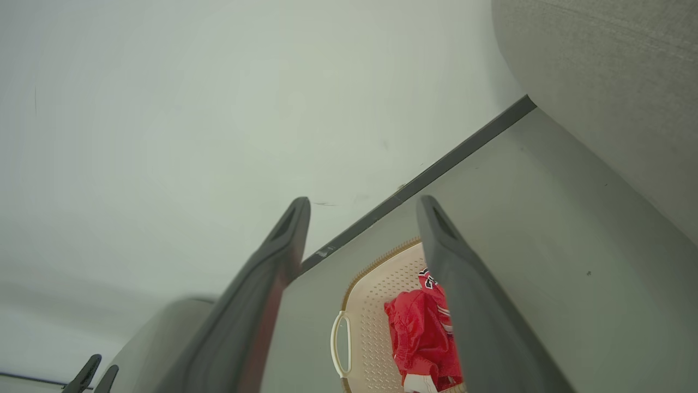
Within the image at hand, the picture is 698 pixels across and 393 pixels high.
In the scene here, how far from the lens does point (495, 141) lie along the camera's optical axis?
639mm

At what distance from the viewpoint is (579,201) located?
17.73 inches

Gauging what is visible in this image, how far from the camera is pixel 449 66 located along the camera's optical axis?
0.517 m

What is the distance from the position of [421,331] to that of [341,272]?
0.438 metres

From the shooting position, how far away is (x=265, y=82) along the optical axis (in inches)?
20.56

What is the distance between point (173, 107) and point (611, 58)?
26.21 inches

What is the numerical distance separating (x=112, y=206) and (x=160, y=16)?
55.9cm

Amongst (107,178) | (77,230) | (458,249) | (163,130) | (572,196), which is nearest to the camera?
(458,249)

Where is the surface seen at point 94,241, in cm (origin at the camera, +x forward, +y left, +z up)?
(83.5, 80.6, -15.3)

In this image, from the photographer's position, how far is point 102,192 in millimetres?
696

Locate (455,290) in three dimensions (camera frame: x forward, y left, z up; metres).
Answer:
(0.074, -0.030, -0.027)

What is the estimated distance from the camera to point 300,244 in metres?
0.092

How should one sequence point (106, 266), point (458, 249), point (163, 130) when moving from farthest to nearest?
point (106, 266)
point (163, 130)
point (458, 249)

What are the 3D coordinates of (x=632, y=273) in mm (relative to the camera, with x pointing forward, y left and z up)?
(356, -395, -111)

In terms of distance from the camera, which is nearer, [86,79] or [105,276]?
[86,79]

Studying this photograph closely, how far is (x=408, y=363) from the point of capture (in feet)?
1.397

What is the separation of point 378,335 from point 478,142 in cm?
49.4

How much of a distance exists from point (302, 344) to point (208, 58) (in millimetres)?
795

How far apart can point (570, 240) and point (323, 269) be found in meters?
0.704

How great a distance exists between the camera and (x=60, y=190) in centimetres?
67.7

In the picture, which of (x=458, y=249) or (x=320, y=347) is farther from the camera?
(x=320, y=347)

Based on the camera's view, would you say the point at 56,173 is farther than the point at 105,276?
No

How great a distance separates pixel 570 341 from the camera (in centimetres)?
37.5
